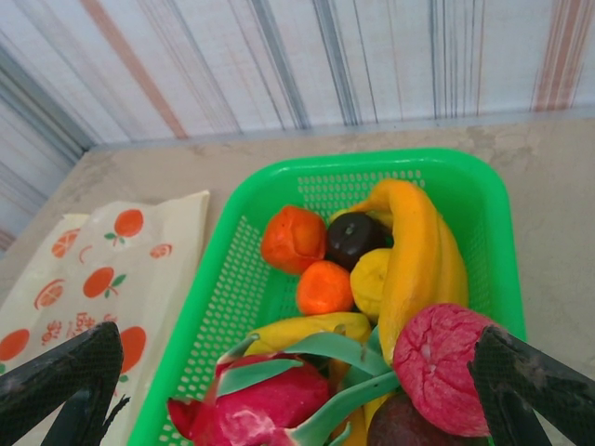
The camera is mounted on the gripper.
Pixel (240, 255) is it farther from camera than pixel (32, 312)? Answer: Nope.
